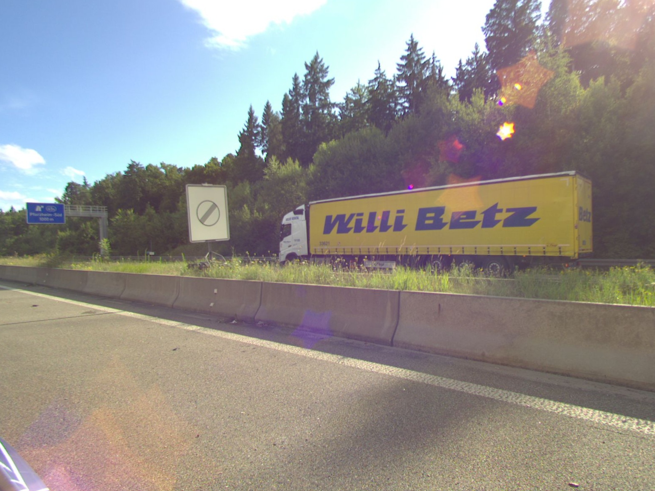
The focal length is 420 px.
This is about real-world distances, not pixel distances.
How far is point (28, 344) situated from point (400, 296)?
622cm

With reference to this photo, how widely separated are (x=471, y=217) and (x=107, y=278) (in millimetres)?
14040

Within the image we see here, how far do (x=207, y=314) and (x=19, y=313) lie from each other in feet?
16.7

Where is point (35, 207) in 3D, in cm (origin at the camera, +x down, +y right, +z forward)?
(-541, -4281, 6278)

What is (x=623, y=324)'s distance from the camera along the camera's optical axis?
15.0ft

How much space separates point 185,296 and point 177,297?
356 millimetres

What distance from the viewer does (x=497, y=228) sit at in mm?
16634

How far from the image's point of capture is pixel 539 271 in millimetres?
6832

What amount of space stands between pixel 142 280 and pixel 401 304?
9.26m

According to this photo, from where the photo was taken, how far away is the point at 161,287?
474 inches

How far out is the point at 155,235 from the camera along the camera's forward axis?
201ft

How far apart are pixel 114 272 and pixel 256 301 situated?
27.4 feet

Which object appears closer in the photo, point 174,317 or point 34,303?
point 174,317

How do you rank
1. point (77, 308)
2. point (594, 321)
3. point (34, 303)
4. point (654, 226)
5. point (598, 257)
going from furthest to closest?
point (654, 226), point (598, 257), point (34, 303), point (77, 308), point (594, 321)

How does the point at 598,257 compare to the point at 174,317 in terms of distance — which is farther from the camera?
the point at 598,257

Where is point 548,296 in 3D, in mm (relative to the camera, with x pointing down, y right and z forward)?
(695, 3083, 5770)

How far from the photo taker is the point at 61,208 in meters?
65.2

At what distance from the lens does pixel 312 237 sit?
23829 millimetres

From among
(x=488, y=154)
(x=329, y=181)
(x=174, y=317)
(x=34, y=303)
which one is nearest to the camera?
(x=174, y=317)

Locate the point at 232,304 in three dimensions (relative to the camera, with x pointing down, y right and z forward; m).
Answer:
(1.31, -2.15, 9.63)

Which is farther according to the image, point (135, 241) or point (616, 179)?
point (135, 241)

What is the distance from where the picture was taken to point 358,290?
7.19 meters

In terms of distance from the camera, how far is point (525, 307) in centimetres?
532
